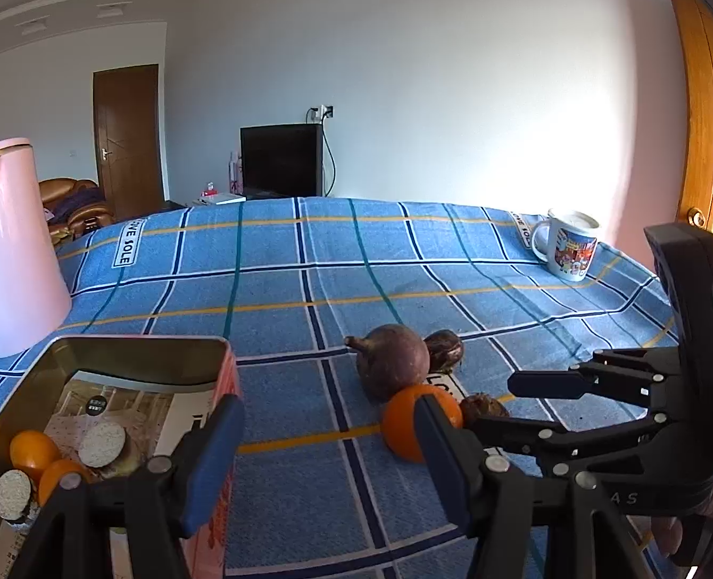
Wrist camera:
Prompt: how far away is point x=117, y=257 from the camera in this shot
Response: Around 33.7 centimetres.

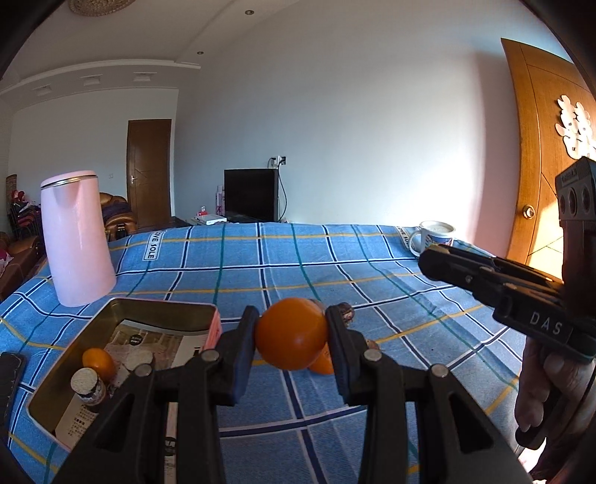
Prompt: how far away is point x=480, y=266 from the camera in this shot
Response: Around 10.3 centimetres.

